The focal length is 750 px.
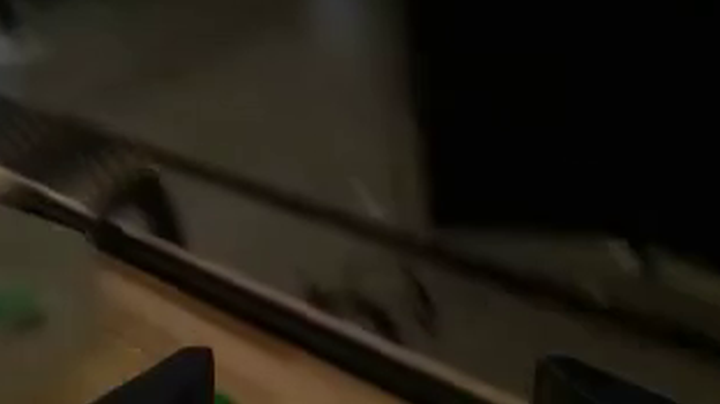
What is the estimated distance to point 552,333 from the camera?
173.7cm

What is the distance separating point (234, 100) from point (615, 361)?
1817 mm

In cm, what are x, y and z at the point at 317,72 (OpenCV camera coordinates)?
(-17.9, -51.7, 306.7)

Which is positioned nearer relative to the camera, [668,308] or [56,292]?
[56,292]

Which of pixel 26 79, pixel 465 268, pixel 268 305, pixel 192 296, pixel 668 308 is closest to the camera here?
pixel 268 305

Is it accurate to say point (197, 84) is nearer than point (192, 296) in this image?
No

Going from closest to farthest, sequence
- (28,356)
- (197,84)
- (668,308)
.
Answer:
1. (28,356)
2. (668,308)
3. (197,84)

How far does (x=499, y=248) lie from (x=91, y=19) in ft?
8.623

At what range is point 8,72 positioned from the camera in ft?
11.015

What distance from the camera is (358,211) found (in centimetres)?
223.0

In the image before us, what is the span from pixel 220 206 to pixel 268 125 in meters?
0.475

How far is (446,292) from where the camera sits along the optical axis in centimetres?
189.8

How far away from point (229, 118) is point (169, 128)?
22.9cm

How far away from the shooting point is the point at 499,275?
6.328 ft

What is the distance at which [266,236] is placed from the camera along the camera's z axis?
219.4 centimetres

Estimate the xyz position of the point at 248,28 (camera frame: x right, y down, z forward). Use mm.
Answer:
(-525, -797, 3508)

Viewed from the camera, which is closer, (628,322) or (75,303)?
(75,303)

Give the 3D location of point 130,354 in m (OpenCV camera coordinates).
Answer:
(-0.181, 0.119, 0.572)

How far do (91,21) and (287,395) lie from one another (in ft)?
11.863

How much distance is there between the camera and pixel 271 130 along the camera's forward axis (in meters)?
2.696

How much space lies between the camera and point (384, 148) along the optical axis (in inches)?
98.55

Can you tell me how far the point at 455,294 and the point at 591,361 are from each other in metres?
0.376

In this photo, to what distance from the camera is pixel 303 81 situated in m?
3.016
